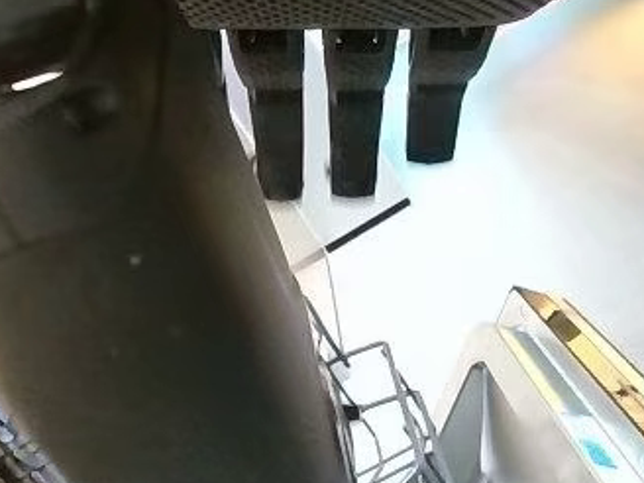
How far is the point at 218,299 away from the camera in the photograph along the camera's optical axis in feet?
0.213

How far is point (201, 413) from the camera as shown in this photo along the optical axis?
7.0cm

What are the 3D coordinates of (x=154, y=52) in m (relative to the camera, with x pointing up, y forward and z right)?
(0.017, 0.054, -0.015)

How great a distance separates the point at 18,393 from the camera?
65 mm

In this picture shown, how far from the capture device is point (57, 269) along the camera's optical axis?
56 millimetres

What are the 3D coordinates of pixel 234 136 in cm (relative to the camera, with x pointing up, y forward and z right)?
(1.2, 6.7, -1.0)

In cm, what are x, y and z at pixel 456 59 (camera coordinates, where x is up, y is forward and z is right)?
(3.9, 12.9, 2.9)

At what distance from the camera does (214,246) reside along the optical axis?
63 mm

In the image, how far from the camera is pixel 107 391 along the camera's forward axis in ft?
0.215

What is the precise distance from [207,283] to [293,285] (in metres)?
0.019

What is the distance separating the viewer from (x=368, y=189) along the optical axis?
161mm

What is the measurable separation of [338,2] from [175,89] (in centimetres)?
3.2

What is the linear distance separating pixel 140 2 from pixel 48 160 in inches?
0.64

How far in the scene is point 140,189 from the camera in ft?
0.182

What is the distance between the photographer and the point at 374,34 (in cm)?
12.4
